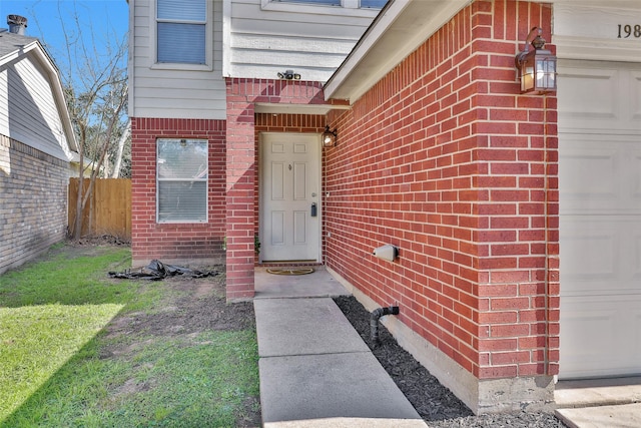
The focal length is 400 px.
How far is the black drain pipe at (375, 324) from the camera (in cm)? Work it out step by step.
Endpoints: (397, 306), (372, 345)
Real size ≈ 40.4 cm
Apparent size = sqrt((397 - 372)^2 + (345 - 306)^2) = 46 px
Distance from the camera = focal length * real size / apparent size = 400 * 40.4 / 46 = 351.3 cm
